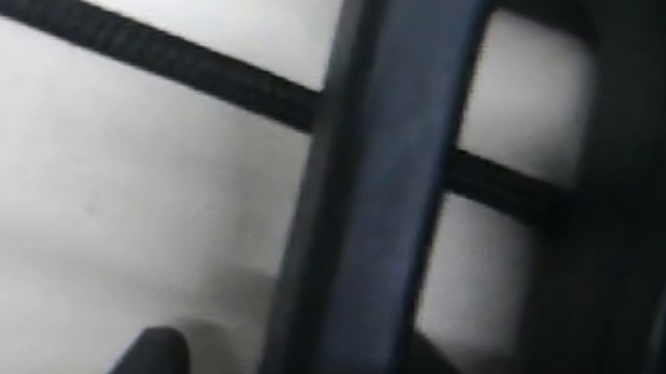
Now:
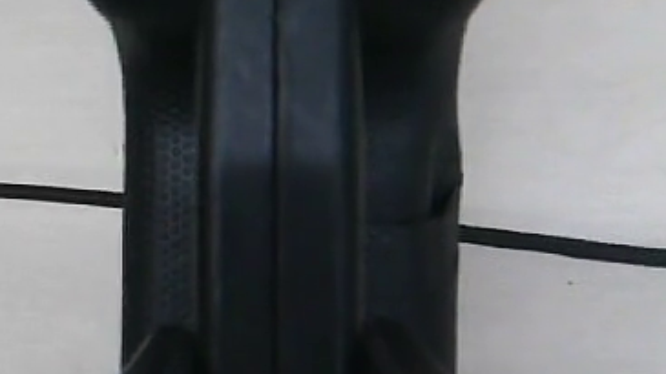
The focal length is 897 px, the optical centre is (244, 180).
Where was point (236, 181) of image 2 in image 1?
moved
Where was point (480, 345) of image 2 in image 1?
out of view
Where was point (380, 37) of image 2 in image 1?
moved
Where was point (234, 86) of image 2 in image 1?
moved
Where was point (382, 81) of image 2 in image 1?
moved
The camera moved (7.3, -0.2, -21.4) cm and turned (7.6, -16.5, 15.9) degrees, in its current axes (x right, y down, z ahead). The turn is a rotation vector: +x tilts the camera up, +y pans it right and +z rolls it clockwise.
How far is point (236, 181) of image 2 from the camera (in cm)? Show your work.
Same point in image 1: it moved, so can't triangulate
Estimated depth ≈ 10.7 cm
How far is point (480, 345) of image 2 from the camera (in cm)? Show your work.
Same point in image 1: out of view, so can't triangulate
Estimated depth ≈ 31.3 cm
